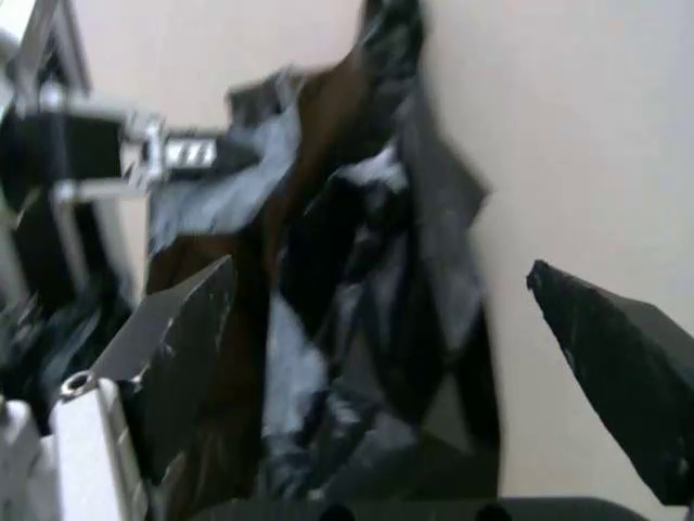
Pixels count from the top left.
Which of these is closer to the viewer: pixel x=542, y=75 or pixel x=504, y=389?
It's pixel x=542, y=75.

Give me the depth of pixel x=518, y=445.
Estimated at 0.434 meters.

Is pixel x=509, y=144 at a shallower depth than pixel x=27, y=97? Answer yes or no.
No

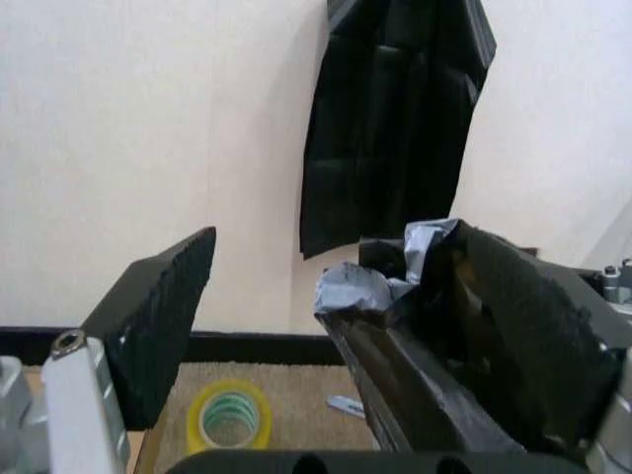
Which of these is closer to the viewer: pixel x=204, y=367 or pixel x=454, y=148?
It's pixel x=454, y=148.

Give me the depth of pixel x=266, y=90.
Estimated at 0.469 meters.

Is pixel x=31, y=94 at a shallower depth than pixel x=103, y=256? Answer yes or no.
Yes

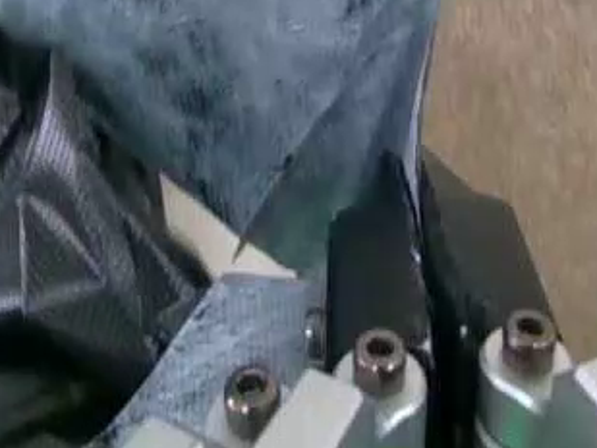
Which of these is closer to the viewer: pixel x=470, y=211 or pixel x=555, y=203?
It's pixel x=470, y=211.

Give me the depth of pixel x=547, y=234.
Estimated at 0.393 meters.

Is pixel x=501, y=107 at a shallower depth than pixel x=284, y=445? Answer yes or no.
No

